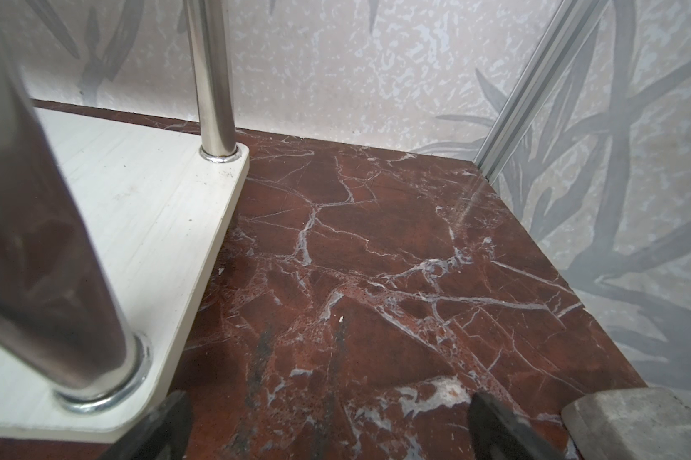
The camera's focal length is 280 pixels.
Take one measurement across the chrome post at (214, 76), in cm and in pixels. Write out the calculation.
Actual size ≈ 2.2 cm
Edge pixels: (195, 78), (228, 75)
Size in pixels = sqrt((228 - 195)^2 + (78 - 75)^2) = 33 px
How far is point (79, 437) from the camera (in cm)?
9.8
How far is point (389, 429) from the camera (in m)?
0.170
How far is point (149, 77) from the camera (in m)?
0.377
